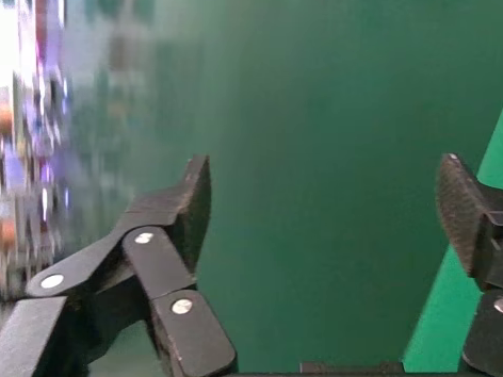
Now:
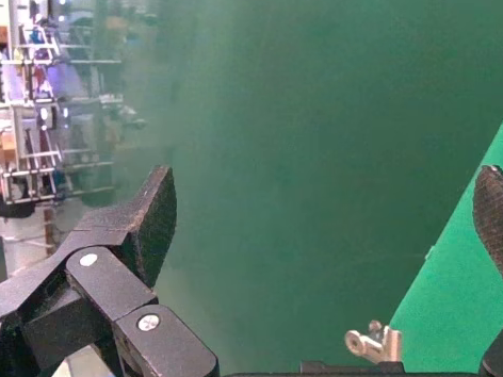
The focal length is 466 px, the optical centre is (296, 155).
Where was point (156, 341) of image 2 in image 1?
on the gripper
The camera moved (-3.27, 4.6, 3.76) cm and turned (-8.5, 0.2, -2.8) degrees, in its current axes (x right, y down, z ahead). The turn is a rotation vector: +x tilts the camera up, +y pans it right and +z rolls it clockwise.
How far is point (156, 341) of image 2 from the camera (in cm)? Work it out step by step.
Same point in image 1: it moves with the camera, so can't triangulate
Depth by eye ≈ 8.2 cm
